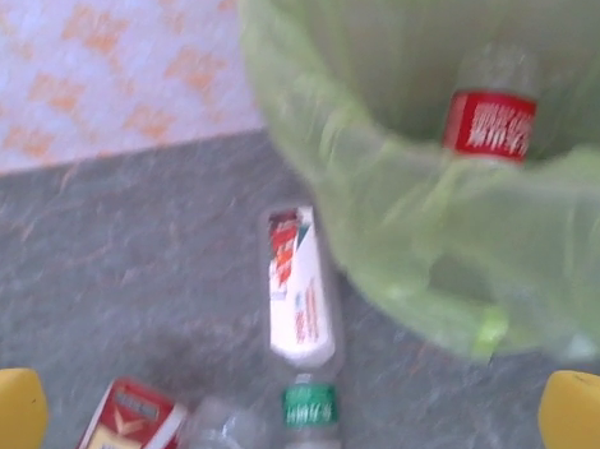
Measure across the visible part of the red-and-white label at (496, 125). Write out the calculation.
Physical size ≈ 6.1 cm
Endpoints: (448, 116), (529, 132)
Apparent size = sqrt((529 - 448)^2 + (132 - 116)^2) = 83 px
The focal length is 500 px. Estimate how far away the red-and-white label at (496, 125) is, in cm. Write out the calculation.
Depth = focal length * physical size / apparent size = 500 * 6.1 / 83 = 36.7 cm
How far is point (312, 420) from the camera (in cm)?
35.4
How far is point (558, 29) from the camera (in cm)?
36.6
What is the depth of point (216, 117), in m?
0.54
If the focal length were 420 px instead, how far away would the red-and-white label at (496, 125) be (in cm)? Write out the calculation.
Depth = focal length * physical size / apparent size = 420 * 6.1 / 83 = 30.9 cm
